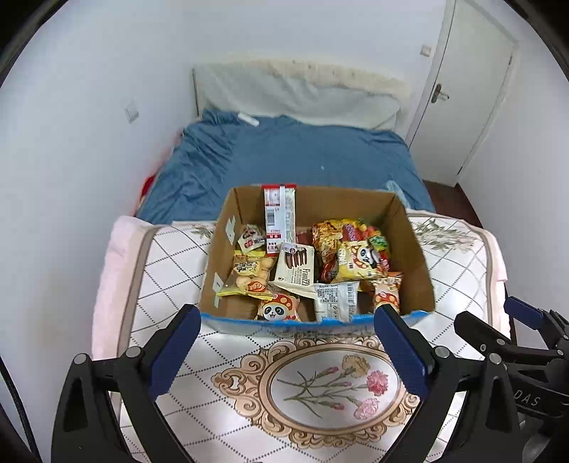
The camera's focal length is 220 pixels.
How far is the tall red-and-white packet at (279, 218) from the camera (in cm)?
41.1
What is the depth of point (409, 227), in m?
0.352
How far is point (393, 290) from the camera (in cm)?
33.8
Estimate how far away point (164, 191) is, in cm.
90.3
